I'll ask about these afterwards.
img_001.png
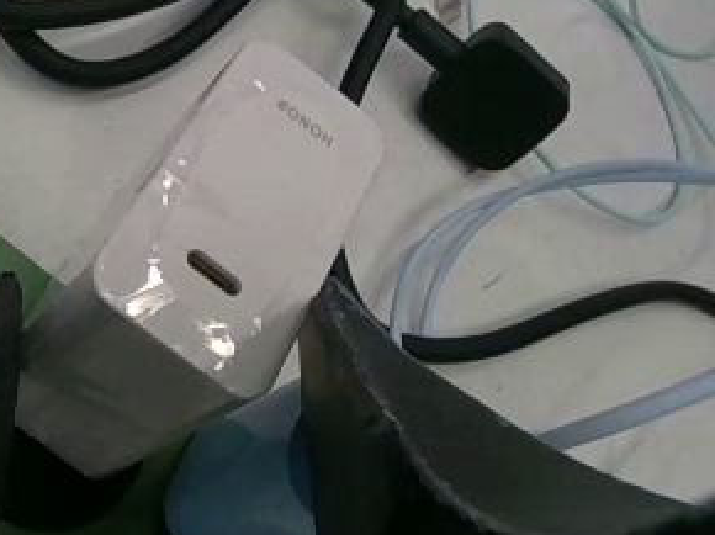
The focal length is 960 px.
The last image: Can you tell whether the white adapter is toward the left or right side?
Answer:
Left.
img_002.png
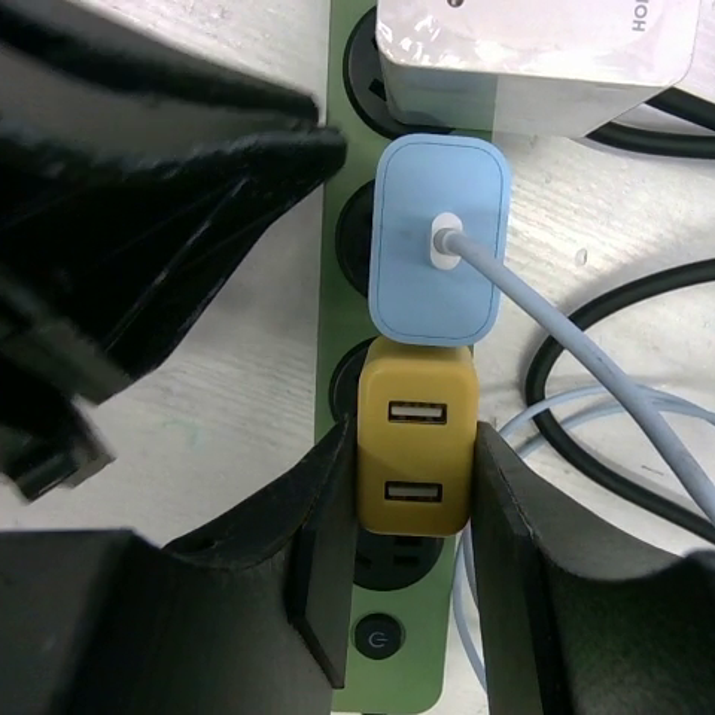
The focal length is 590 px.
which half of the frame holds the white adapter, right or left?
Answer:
Right.
